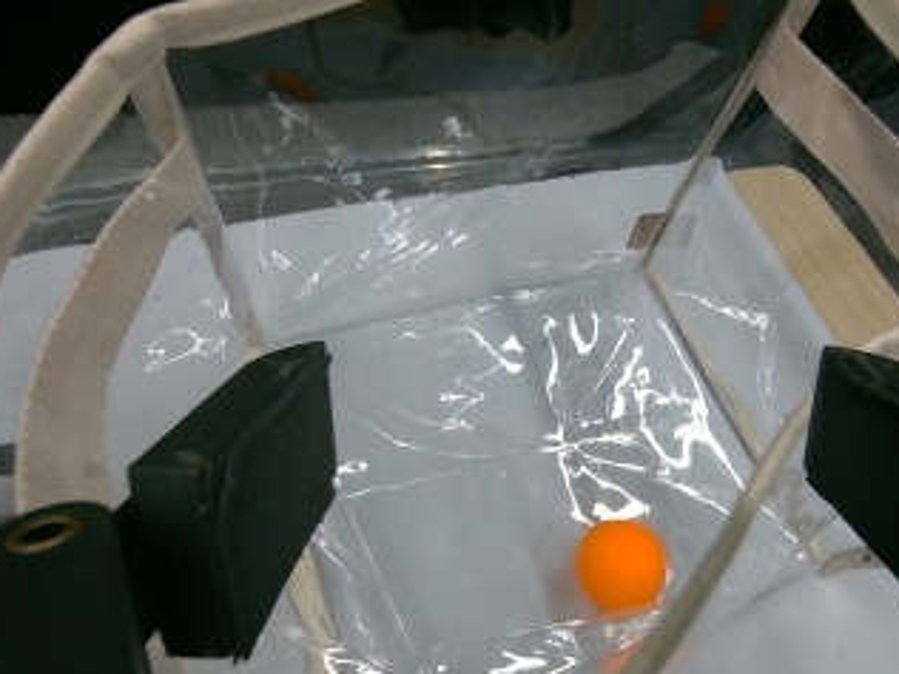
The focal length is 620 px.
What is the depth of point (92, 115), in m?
0.13
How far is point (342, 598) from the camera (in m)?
0.27
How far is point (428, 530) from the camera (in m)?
0.29
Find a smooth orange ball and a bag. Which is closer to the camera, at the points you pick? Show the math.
Smooth orange ball: at (621, 553), depth ~ 26.7 cm
Bag: at (573, 228), depth ~ 40.2 cm
Compare the depths: 26.7 < 40.2
Answer: smooth orange ball
